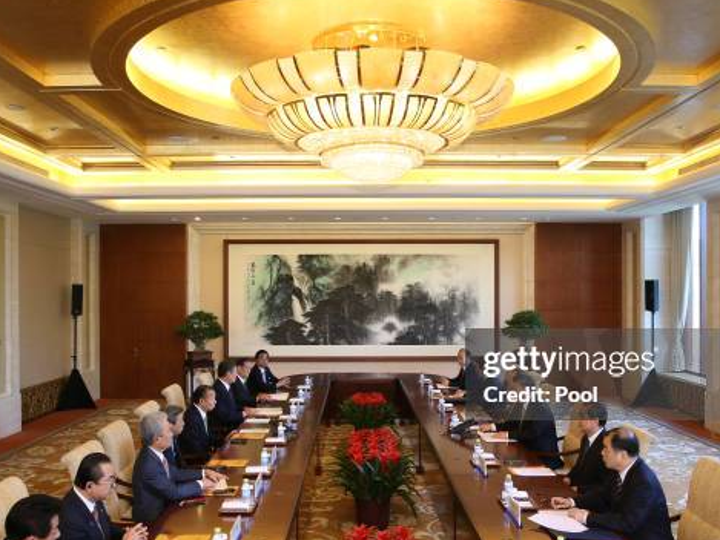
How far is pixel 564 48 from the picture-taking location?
206 inches

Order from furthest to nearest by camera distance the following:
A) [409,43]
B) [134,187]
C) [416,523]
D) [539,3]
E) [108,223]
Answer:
1. [108,223]
2. [134,187]
3. [416,523]
4. [409,43]
5. [539,3]

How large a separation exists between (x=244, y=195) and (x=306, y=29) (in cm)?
484

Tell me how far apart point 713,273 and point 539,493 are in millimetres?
6419

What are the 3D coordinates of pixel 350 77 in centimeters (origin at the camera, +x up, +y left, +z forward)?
(108, 5, 401)

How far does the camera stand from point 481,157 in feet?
28.0

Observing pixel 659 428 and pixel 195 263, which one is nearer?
pixel 659 428

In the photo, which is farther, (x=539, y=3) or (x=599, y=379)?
(x=599, y=379)

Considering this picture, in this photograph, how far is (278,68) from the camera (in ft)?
13.3

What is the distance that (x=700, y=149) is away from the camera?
8.12 m

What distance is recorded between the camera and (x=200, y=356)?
12.2 m

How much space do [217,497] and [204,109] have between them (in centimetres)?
364

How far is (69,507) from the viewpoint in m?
3.55

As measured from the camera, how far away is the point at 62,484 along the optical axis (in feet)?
23.5

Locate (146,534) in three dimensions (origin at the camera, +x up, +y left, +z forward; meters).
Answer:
(-1.32, 1.06, 3.58)

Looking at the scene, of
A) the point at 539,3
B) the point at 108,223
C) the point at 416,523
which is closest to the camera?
the point at 539,3

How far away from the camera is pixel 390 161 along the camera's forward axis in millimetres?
4789

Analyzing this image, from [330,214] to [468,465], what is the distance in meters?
6.51

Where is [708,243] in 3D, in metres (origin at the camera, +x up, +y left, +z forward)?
(0.37, -4.75, 9.56)

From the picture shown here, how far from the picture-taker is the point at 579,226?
42.0ft

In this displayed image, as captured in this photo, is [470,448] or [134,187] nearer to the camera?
[470,448]

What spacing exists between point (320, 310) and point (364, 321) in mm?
835

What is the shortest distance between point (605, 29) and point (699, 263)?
319 inches
